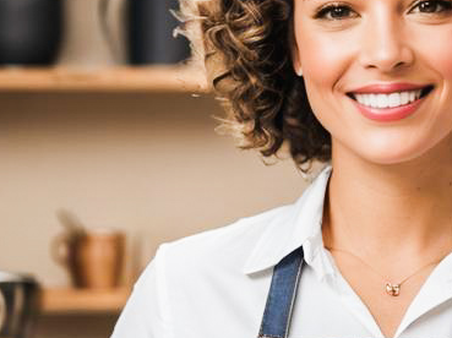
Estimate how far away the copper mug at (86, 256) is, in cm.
268.9
